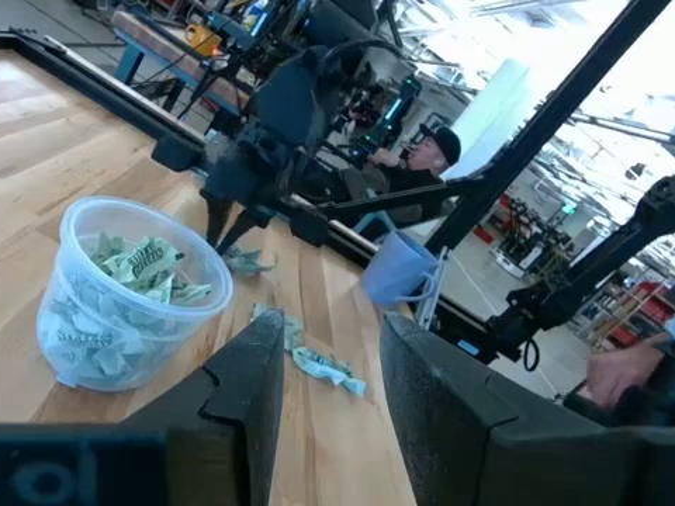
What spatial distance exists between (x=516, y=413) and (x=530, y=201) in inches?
193.84

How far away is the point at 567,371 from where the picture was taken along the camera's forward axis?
143.57 inches

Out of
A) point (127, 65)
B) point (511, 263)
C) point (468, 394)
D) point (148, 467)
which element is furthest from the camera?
point (511, 263)

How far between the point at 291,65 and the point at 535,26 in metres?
4.774

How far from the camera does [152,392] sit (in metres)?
0.292

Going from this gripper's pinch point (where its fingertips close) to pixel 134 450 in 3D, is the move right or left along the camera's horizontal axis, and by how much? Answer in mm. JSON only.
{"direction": "left", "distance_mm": 16}

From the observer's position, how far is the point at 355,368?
492mm

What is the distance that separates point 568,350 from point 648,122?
85.72 inches

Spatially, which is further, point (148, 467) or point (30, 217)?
point (30, 217)

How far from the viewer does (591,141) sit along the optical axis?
4483 millimetres

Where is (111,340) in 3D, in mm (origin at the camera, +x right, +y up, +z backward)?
(-128, -50, -246)

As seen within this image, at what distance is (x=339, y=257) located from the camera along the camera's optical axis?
0.779 metres

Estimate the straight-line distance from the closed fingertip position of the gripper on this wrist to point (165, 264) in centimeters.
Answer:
19.9

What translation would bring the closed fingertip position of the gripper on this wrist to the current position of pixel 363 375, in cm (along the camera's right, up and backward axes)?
(2.6, -11.1, -37.8)

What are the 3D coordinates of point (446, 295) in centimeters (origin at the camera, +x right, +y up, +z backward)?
(21.8, -8.7, -94.5)

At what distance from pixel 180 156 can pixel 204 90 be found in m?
1.356

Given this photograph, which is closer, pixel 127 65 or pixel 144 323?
pixel 144 323

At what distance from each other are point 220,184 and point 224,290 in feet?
0.480

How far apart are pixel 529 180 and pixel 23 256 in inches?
190.10

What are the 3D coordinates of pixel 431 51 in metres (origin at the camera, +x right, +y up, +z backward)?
(0.898, 1.963, -4.528)

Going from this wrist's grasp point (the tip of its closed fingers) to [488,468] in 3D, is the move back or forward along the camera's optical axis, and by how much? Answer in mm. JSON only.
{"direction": "back", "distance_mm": 43}

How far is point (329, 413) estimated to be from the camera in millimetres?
395

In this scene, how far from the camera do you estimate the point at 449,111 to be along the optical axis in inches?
171.03

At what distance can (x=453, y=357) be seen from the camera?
8.4 centimetres

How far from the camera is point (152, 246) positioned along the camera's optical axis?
0.281 metres

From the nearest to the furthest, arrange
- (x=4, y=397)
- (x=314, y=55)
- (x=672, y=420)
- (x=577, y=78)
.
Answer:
(x=4, y=397) → (x=314, y=55) → (x=672, y=420) → (x=577, y=78)

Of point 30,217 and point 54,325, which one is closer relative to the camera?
point 54,325
